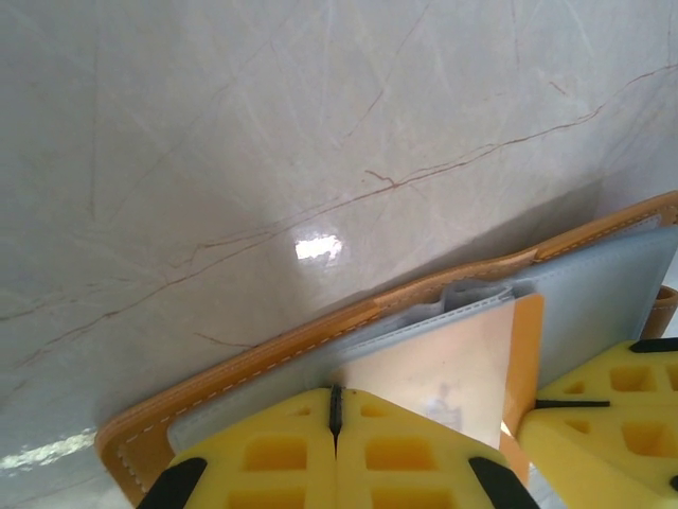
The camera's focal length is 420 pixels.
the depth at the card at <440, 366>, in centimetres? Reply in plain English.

The card at <440, 366> has a depth from the camera of 9.9 centimetres.

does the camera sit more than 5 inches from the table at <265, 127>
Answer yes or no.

No

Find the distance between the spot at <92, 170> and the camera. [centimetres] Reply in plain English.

From where the picture was taken, the spot at <92, 170> is about 5.4 centimetres away.

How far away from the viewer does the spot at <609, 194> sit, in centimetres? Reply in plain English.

The spot at <609, 194> lies at roughly 12.1 centimetres from the camera.

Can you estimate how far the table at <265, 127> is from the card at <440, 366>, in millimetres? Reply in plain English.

A straight line from the card at <440, 366> to the table at <265, 127> would be 68 millimetres long.

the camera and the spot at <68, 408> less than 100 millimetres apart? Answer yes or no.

Yes

